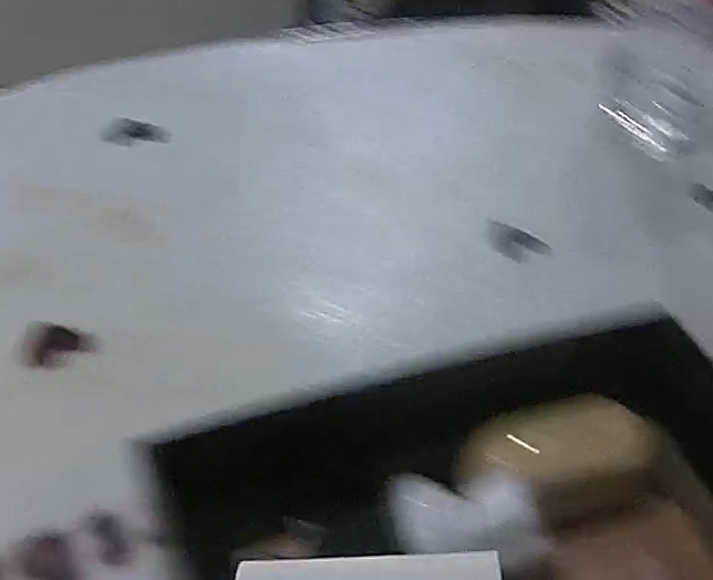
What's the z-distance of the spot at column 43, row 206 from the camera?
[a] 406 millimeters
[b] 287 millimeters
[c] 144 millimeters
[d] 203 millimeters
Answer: a
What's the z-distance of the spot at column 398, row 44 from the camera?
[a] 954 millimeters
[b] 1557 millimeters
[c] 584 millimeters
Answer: c
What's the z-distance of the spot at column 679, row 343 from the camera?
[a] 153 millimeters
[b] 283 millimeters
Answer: b
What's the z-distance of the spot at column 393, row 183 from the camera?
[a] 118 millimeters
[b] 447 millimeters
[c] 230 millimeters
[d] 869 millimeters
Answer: b
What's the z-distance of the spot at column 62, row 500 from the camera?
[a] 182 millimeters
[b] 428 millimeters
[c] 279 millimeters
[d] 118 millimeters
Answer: c
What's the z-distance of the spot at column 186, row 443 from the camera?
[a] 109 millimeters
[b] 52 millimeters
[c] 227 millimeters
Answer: c
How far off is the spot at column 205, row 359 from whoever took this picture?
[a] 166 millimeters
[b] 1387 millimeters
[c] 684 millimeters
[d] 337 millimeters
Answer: d
